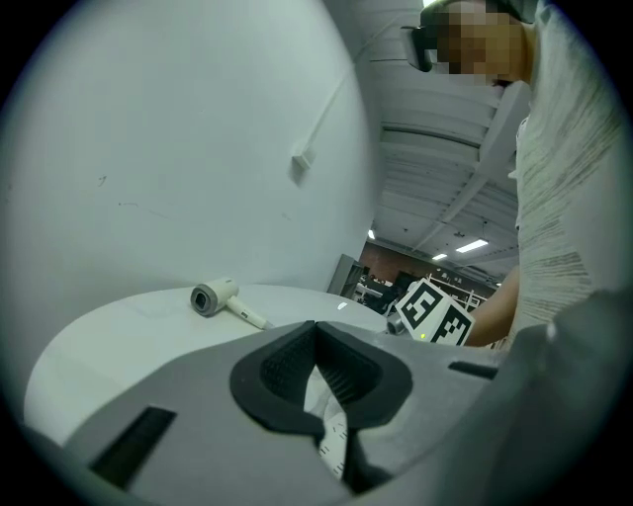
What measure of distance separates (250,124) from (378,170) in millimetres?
1739

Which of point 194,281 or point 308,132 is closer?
point 194,281

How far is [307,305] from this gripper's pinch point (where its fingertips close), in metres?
0.506

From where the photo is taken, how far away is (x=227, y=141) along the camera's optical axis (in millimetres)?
311

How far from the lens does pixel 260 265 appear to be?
1.906ft

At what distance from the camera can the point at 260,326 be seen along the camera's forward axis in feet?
1.071

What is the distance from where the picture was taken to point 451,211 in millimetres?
2031

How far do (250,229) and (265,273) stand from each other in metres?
0.215

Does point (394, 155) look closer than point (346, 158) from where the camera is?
No

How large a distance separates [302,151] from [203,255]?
49.1 centimetres

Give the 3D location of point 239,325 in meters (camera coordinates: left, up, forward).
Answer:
(0.179, -0.174, 0.309)

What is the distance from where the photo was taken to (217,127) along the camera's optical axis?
270mm

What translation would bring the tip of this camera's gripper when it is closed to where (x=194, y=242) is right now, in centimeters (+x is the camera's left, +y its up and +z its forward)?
(33.4, 7.8, 22.6)

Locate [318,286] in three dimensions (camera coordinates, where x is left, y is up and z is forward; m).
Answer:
(-0.024, -0.282, 1.205)

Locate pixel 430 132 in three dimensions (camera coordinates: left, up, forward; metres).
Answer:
(-1.196, 1.246, 1.077)

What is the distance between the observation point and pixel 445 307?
0.409ft

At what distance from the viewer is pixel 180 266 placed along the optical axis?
0.316 meters

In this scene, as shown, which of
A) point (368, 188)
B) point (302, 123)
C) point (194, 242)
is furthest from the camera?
point (368, 188)

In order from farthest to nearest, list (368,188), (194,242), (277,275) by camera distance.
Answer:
(368,188), (277,275), (194,242)

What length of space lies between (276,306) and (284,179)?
0.466 m

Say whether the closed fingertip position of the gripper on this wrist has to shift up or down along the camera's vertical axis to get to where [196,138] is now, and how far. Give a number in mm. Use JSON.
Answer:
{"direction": "up", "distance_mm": 321}

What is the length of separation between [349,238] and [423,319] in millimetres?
1371

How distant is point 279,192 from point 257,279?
0.359 meters

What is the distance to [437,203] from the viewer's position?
2201 mm

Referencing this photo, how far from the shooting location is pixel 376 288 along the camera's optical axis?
346.8 cm

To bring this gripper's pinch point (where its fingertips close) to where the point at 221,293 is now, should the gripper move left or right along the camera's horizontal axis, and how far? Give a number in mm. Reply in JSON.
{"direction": "left", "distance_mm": 227}

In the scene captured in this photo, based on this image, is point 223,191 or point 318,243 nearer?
point 223,191
